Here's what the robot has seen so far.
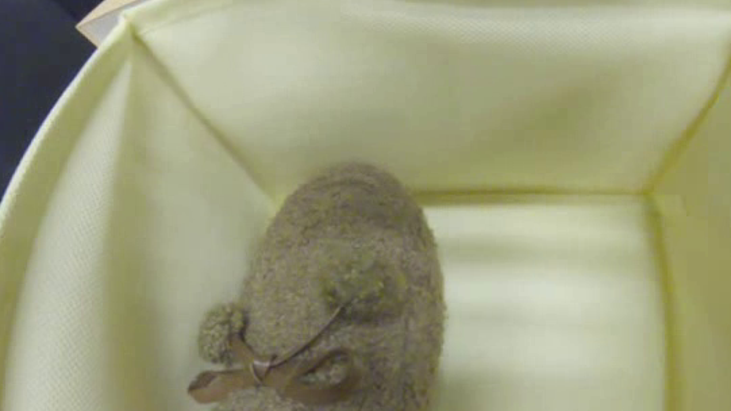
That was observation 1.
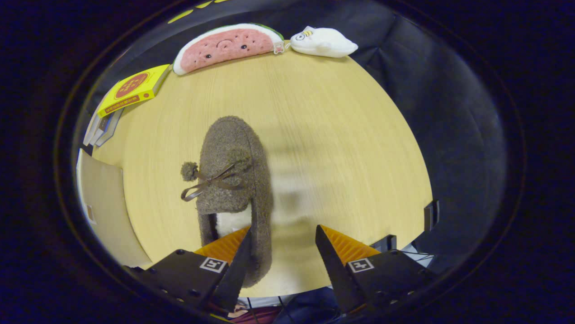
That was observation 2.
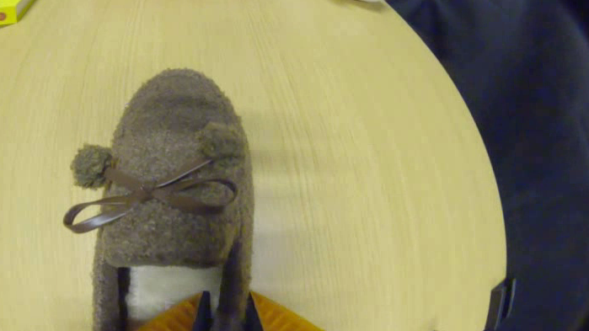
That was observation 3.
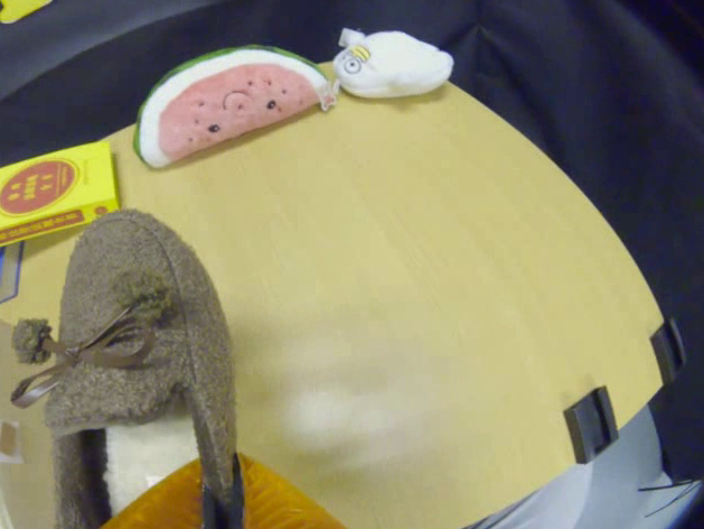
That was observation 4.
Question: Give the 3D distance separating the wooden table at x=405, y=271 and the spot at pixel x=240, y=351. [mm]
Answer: about 196 mm

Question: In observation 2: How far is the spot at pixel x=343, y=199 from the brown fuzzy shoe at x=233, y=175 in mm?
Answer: about 163 mm

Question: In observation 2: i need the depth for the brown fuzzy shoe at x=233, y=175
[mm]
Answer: about 125 mm

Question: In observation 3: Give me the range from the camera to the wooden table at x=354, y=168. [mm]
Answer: about 234 mm

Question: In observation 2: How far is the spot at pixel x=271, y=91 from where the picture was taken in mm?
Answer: about 258 mm

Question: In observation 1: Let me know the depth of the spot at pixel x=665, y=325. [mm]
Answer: about 159 mm

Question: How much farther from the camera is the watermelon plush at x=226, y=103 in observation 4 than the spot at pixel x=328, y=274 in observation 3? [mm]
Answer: 231 mm

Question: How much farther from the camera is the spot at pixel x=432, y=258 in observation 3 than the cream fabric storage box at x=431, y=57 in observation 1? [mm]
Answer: 101 mm

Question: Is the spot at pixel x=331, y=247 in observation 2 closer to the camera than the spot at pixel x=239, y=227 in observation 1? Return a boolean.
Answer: true

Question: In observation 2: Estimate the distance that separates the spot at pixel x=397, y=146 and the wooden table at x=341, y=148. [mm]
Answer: about 144 mm

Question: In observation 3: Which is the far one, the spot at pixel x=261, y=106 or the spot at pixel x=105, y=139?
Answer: the spot at pixel x=261, y=106

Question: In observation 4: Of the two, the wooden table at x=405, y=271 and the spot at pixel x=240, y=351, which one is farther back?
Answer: the wooden table at x=405, y=271

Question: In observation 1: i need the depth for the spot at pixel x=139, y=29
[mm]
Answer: about 112 mm

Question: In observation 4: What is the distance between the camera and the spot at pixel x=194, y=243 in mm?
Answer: about 398 mm

